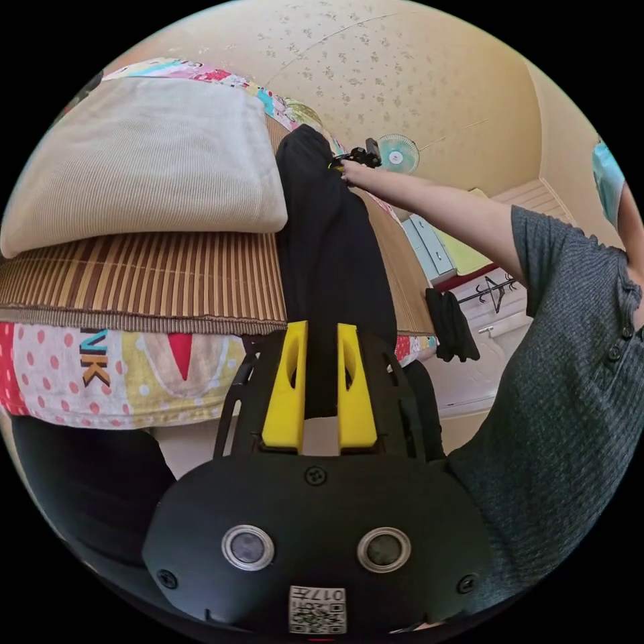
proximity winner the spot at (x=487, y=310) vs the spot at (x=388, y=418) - The spot at (x=388, y=418)
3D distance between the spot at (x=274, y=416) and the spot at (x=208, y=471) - 3.2 cm
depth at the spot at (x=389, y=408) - 7.1 cm
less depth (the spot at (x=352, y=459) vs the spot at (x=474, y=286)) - The spot at (x=352, y=459)
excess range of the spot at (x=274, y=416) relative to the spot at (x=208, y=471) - 2.6 cm
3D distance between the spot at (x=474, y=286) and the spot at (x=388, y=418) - 233.0 cm
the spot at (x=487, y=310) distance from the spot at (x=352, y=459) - 234.8 cm
